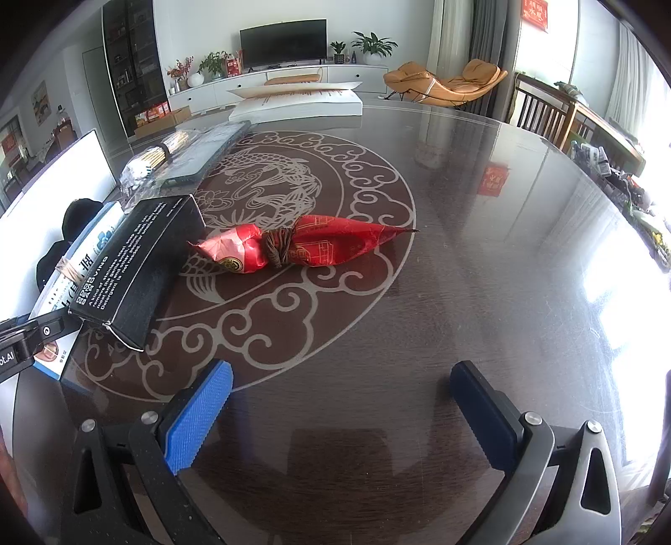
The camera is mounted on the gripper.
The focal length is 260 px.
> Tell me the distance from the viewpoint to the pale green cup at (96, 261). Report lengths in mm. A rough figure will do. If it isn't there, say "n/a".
n/a
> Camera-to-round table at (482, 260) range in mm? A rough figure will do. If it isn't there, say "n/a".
approximately 163 millimeters
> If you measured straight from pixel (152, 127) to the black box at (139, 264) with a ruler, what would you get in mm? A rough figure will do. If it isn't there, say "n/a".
approximately 3152 millimeters
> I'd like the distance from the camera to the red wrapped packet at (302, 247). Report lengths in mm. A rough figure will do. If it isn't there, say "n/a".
approximately 142 millimeters
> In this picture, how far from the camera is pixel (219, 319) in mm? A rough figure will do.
approximately 137 millimeters
